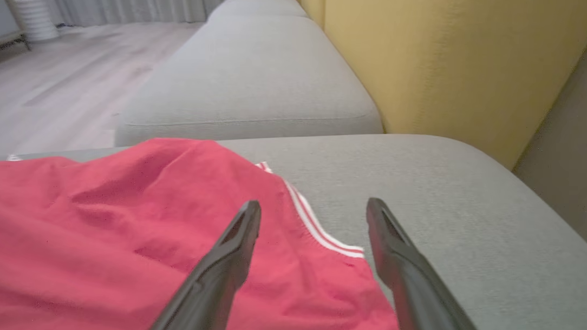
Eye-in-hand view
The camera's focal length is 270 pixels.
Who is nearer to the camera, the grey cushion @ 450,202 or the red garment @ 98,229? The red garment.
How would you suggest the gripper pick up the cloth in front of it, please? Please pinch a raised fold gently between the fingers and lift slowly so that the fabric doesn't snag.
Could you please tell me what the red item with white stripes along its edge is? It is a piece of soft fabric that looks like a garment, lying loosely crumpled.
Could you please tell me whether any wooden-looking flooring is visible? Yes, at the upper left.
